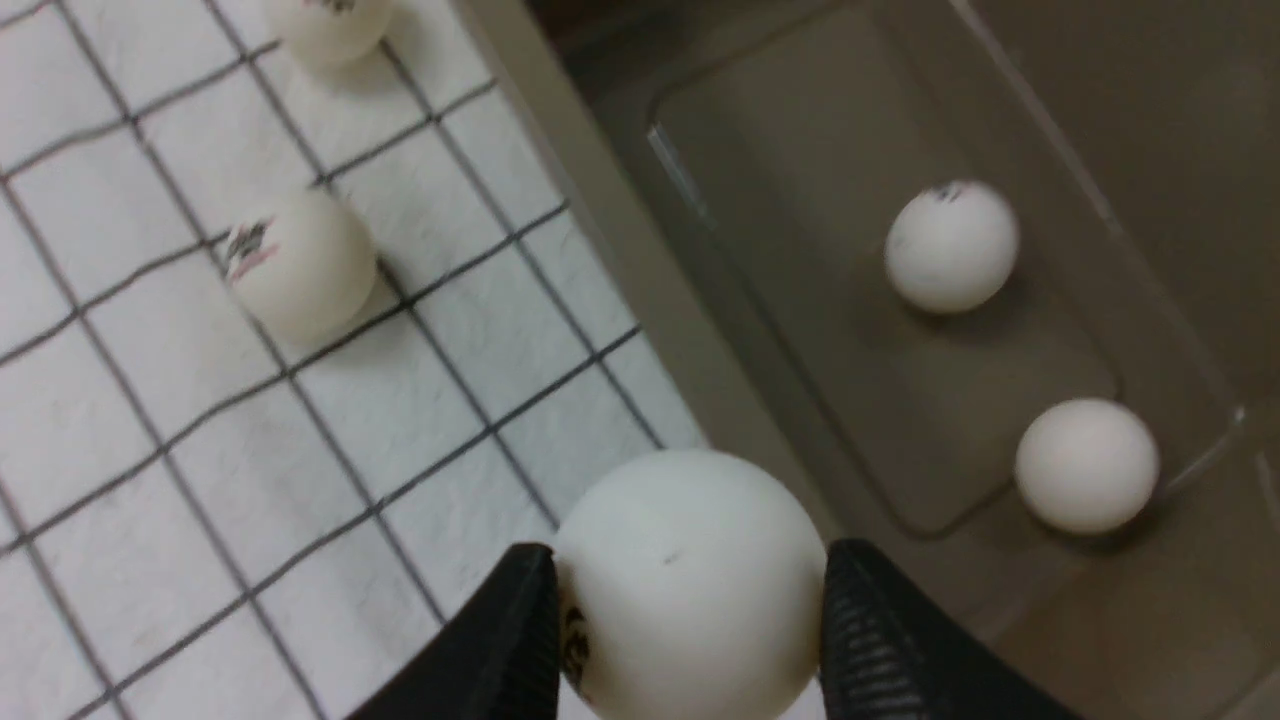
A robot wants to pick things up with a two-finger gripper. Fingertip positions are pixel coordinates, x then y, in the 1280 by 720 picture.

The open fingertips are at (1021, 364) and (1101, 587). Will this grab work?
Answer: No

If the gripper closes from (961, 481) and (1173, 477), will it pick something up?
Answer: Yes

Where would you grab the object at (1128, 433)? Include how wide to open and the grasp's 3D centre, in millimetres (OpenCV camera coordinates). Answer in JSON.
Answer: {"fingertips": [[963, 472], [1169, 481]], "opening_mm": 73, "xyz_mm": [132, 33, 294]}

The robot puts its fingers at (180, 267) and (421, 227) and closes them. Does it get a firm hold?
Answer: Yes

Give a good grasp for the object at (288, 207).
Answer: [[205, 320], [410, 235]]

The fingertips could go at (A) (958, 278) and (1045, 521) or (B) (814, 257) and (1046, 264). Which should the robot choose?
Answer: B

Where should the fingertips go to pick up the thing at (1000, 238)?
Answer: [[874, 191], [995, 334]]

